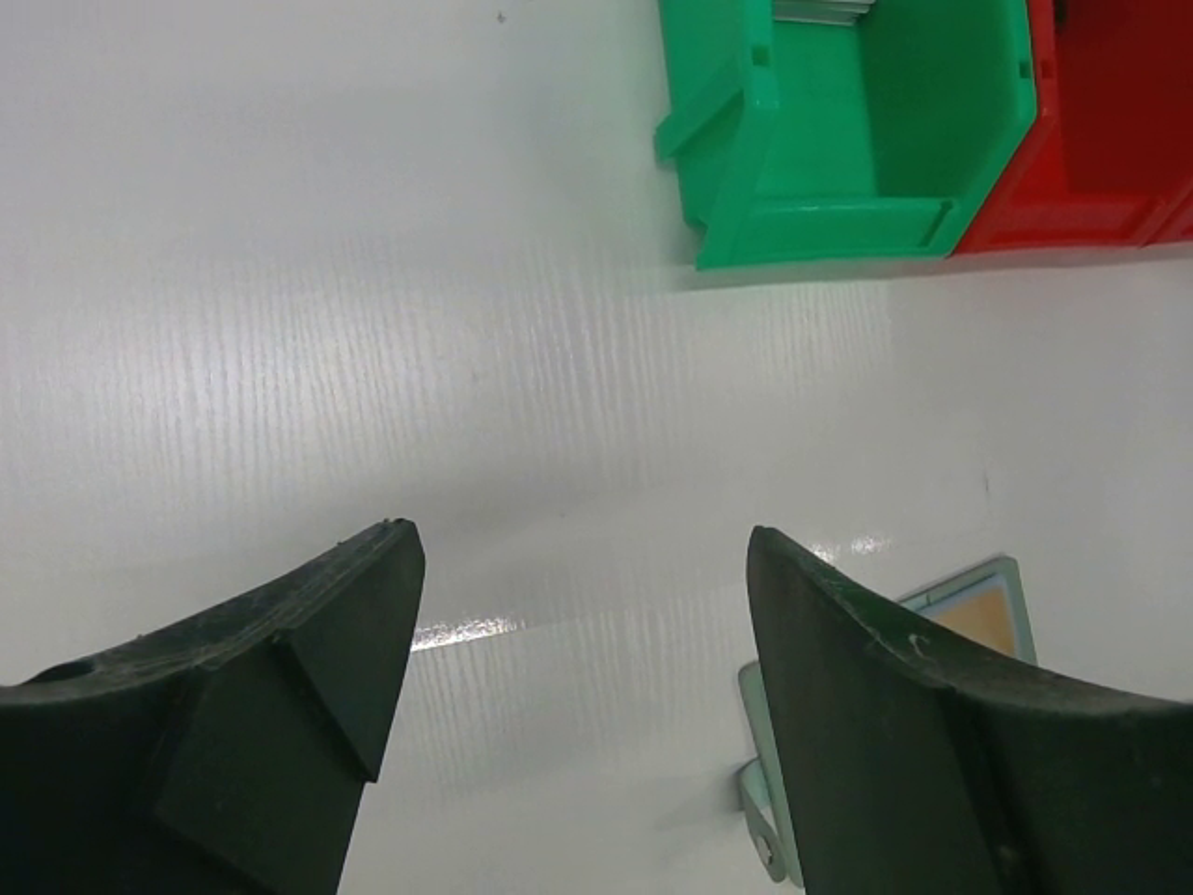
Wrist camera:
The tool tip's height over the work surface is 5.3 inches.
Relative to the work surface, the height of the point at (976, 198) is 2.1 inches.
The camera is 10.9 inches above the work surface.
